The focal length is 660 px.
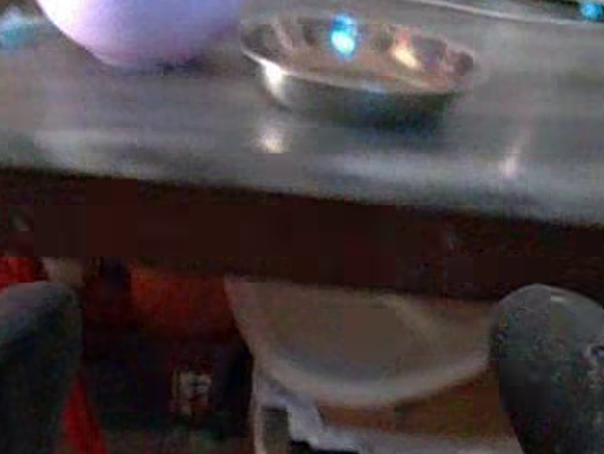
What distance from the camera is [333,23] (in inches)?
16.50

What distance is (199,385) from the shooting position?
3.268ft

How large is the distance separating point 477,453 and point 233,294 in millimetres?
362

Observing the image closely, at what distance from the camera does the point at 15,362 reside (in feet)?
0.236

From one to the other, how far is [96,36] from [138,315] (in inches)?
24.96

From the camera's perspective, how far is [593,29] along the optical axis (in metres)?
0.598

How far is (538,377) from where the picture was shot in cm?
8.7

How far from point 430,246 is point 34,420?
10.62 inches

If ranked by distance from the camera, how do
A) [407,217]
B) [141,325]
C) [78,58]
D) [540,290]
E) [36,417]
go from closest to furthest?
[36,417], [540,290], [407,217], [78,58], [141,325]

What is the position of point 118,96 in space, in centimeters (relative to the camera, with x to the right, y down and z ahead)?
(-9.9, -7.0, 35.5)

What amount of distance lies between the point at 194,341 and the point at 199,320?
3.8cm

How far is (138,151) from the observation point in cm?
31.2

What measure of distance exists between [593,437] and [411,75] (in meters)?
0.354

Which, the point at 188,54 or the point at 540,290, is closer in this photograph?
the point at 540,290

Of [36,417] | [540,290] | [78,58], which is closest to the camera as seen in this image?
[36,417]

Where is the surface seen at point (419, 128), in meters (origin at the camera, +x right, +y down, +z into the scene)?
(0.061, -0.051, 0.360)

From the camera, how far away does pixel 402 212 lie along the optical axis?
31.7 centimetres

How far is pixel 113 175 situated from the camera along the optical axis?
1.017 ft

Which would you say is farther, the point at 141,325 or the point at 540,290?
the point at 141,325

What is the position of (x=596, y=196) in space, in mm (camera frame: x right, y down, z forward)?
(139, -14, 326)

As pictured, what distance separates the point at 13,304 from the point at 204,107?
0.921ft

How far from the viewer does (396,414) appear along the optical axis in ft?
2.607

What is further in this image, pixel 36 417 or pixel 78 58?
pixel 78 58
